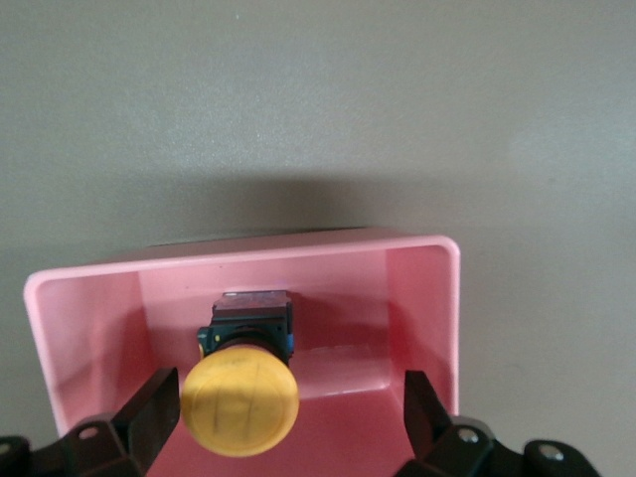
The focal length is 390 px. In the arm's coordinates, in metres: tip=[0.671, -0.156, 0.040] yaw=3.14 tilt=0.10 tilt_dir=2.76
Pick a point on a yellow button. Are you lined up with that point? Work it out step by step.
Yellow button: pixel (240, 402)
Spot straight below the gripper: (292, 344)
Gap right in the picture ≈ -0.018 m
Gap up in the picture ≈ 0.016 m, after correcting for the viewing angle (in raw pixels, the point is below the landing spot)
Picture right, in the arm's axes = (cos(yaw), sin(yaw)) = (cos(3.14), sin(3.14)) = (-1.000, 0.002)
Picture up, in the arm's axes = (-sin(yaw), cos(yaw)) = (-0.002, -1.000)
Move = gap right × picture right + gap up × picture up = -0.018 × (-1.000, 0.002) + 0.016 × (-0.002, -1.000) = (0.018, -0.016) m
Target = tip + move = (0.671, -0.156) + (0.018, -0.016) = (0.689, -0.172) m
Length of the move = √(0.018² + (-0.016)²) = 0.024 m
Lined up (within 0.02 m)? 0.024 ≥ 0.02, so no
